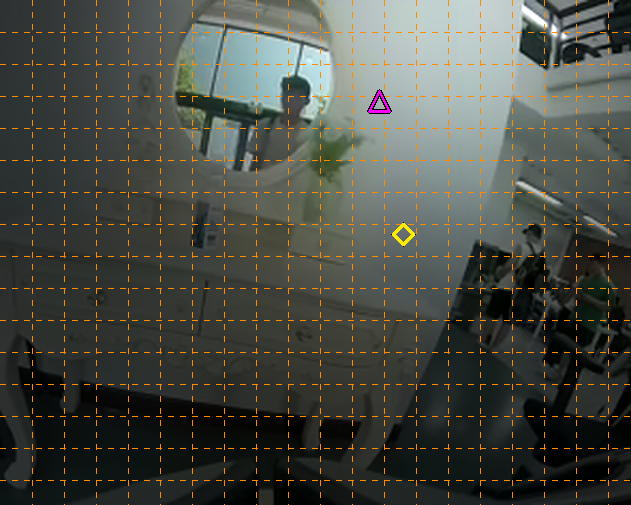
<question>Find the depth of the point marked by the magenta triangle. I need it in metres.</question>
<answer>approx. 0.994 m</answer>
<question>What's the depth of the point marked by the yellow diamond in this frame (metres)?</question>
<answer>approx. 1.110 m</answer>
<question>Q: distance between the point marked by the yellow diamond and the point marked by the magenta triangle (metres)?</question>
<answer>approx. 0.428 m</answer>
